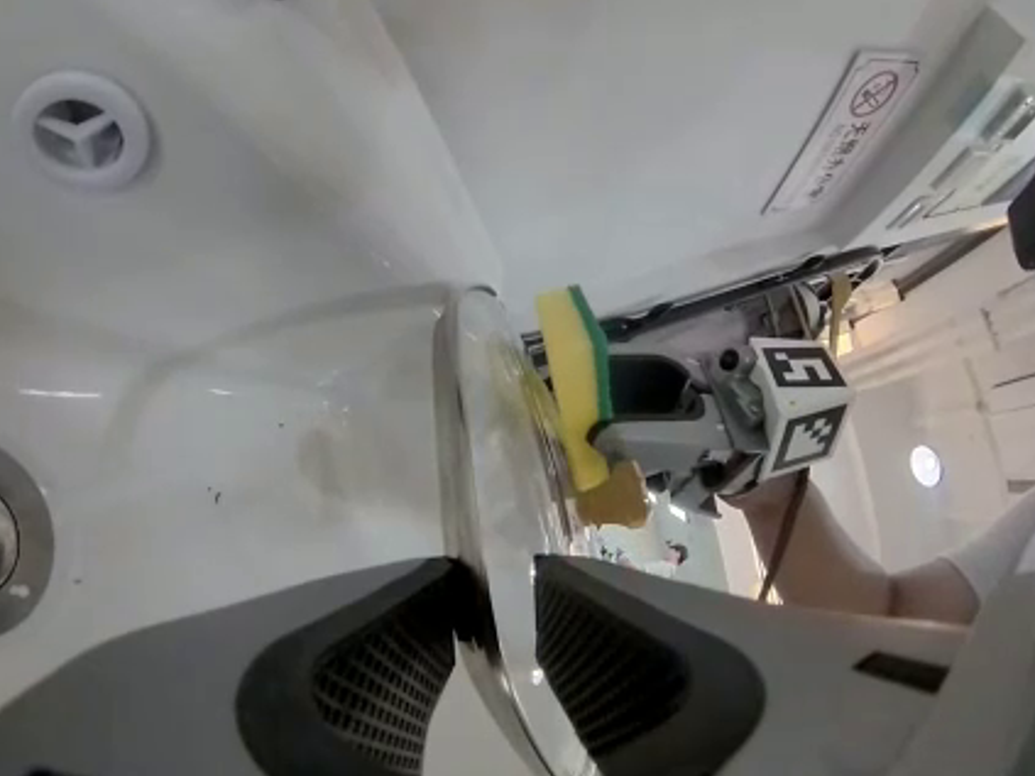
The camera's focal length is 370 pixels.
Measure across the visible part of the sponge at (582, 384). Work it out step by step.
Physical span: about 12.7 cm
Edges: (565, 290), (601, 483)
Span in the image = sqrt((601 - 565)^2 + (483 - 290)^2) = 196 px
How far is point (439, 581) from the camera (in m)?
0.090
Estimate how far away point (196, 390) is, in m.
0.138
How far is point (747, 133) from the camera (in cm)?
26.8
